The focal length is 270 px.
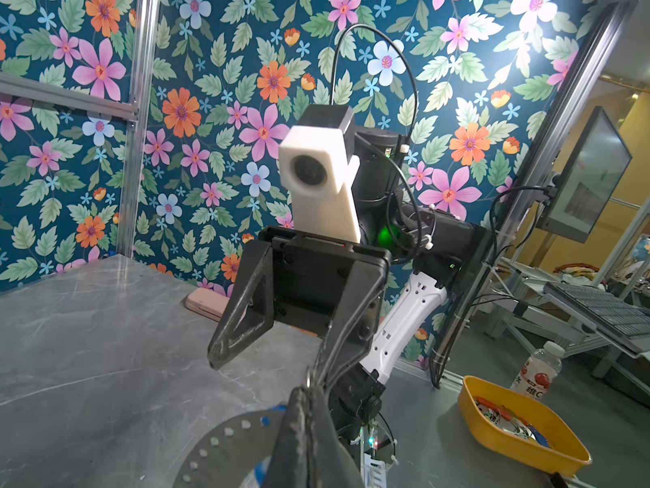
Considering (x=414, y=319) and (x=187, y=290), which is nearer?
(x=414, y=319)

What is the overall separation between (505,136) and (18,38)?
39.50 inches

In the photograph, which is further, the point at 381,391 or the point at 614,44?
the point at 614,44

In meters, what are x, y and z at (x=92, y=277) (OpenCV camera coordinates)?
(-0.607, 0.081, 0.671)

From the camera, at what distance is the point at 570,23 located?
597 millimetres

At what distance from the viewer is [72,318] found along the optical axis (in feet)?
1.77

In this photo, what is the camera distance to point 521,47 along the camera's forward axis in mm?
617

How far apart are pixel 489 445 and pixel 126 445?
69.7cm

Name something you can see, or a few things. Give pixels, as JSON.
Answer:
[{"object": "hoop", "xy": [221, 434]}]

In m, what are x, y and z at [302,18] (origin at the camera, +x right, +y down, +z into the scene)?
(-0.056, -0.502, 0.653)

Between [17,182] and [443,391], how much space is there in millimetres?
1097

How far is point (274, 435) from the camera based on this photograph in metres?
0.10

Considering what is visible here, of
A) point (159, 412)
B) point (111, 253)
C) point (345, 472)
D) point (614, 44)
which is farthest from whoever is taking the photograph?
point (111, 253)

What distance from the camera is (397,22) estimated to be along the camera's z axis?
0.63 m

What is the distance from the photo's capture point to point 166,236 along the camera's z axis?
842mm

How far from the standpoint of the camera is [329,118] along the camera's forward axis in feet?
0.51

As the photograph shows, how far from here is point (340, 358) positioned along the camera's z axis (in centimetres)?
15.8

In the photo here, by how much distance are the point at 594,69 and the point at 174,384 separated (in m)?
1.00
